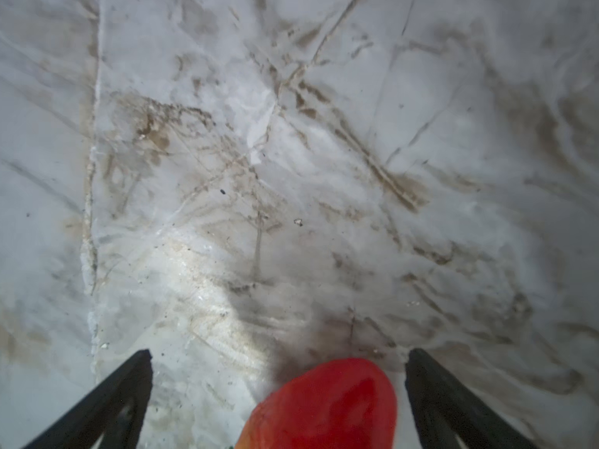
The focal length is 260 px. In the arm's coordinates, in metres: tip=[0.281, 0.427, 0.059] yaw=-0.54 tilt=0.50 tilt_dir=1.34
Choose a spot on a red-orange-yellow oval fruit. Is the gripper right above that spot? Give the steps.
Red-orange-yellow oval fruit: pixel (333, 407)
Where the gripper would land: (290, 323)
Offset right in the picture ≈ 0.020 m
Offset up in the picture ≈ -0.018 m
Picture right, in the arm's axes = (cos(yaw), sin(yaw)) = (cos(-0.54), sin(-0.54)) = (0.858, -0.514)
Picture up, in the arm's axes = (-sin(yaw), cos(yaw)) = (0.514, 0.858)
Move = offset right × picture right + offset up × picture up = 0.020 × (0.858, -0.514) + (-0.018) × (0.514, 0.858) = (0.008, -0.026) m
New position = tip + move = (0.281, 0.427) + (0.008, -0.026) = (0.289, 0.401) m
Length of the move = √(0.008² + (-0.026)²) = 0.027 m
Lined up (within 0.02 m)? 0.027 ≥ 0.02, so no
